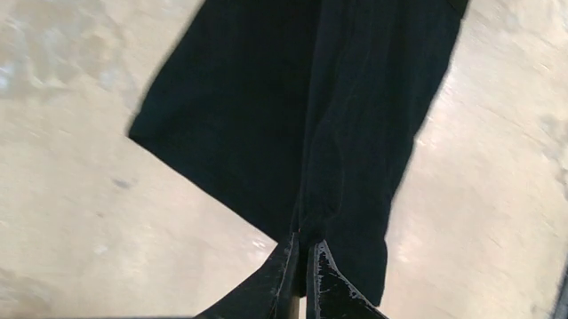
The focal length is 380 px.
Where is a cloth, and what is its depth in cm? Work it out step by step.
Pixel: (295, 85)
Edges: (200, 9), (412, 147)
Size in the image = √((412 − 200)² + (147 − 9)²) = 253 px
True size ≈ 18.6 cm
Distance from the camera = focal length × true size ÷ size in the image = 380 × 18.6 ÷ 253 = 27.9 cm
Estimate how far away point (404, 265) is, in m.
0.315
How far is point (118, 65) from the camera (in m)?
0.274
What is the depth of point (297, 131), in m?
0.287
